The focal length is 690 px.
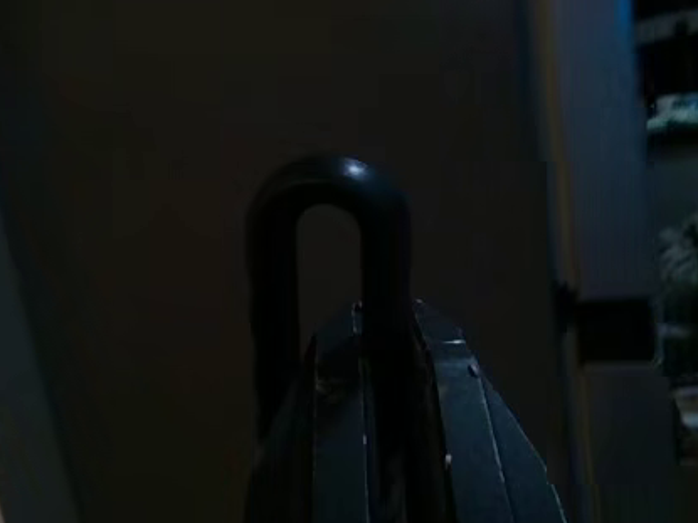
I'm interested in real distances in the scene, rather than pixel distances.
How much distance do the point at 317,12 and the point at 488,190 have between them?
0.17 m

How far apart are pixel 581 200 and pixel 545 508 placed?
1.276 feet

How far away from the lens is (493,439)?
75mm

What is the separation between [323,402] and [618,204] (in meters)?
0.39

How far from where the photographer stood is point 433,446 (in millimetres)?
75

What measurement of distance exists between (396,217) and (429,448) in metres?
0.03

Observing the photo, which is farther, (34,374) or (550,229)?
(34,374)

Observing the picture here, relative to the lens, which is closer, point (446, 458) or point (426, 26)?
point (446, 458)

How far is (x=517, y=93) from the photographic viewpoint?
435 mm

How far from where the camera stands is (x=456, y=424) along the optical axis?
76 millimetres

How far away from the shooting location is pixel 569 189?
0.43m

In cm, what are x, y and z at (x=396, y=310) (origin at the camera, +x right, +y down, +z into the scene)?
(0.6, 0.6, 8.9)

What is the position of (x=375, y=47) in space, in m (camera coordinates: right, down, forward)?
(0.019, -0.147, 0.466)

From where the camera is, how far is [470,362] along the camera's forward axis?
0.278ft

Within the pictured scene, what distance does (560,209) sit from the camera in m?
0.44

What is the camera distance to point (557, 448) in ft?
1.53

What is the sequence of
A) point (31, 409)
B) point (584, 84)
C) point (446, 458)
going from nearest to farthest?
point (446, 458) → point (584, 84) → point (31, 409)
